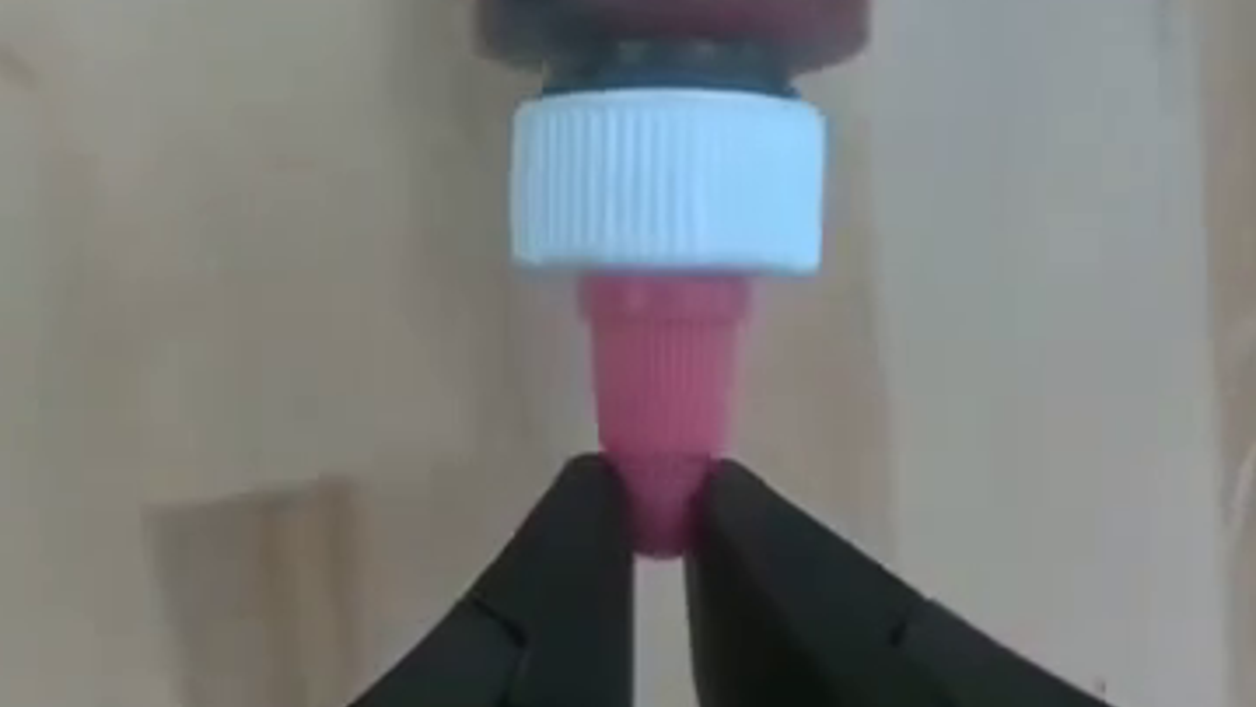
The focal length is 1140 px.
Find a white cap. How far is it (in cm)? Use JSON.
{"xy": [662, 173], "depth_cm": 8.9}
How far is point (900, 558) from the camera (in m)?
0.140
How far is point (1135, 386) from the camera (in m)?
0.142
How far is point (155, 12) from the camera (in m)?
0.121
